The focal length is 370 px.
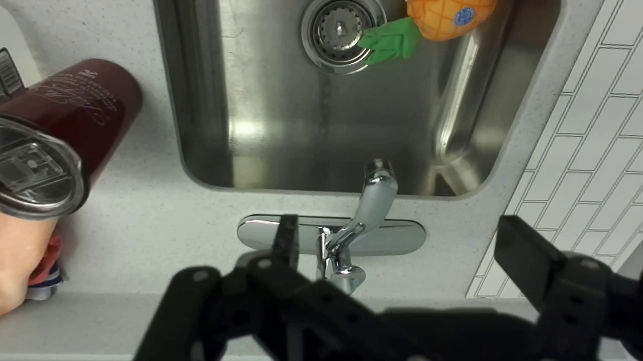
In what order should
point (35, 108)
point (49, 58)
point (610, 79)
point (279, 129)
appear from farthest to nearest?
1. point (279, 129)
2. point (610, 79)
3. point (49, 58)
4. point (35, 108)

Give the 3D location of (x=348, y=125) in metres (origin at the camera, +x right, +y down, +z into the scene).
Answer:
(0.040, -0.088, 0.580)

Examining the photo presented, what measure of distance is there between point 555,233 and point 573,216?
0.036m

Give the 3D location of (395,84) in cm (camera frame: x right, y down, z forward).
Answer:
(10.7, -14.5, 54.8)

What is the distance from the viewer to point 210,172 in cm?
49.2

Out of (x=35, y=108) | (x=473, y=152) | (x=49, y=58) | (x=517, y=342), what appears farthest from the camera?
(x=473, y=152)

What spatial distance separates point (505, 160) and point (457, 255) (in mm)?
168

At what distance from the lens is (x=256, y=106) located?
0.556 meters

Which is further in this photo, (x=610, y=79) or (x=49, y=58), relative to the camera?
(x=610, y=79)

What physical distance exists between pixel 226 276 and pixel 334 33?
0.465 m

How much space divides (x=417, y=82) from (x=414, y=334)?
1.674 ft

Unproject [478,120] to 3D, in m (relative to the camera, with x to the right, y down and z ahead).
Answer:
(0.225, -0.088, 0.533)

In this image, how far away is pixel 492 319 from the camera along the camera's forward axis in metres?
0.094

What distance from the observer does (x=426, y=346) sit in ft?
0.260

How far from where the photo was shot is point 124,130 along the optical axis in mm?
344

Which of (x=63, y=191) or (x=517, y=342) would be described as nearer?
(x=517, y=342)

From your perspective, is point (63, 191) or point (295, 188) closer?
point (63, 191)

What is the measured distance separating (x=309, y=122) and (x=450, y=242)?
275 mm

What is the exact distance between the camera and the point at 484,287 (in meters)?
0.587

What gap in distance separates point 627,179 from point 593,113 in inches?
5.00

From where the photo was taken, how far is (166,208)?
0.472m

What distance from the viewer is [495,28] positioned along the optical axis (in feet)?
1.555

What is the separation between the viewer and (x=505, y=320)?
0.094 m
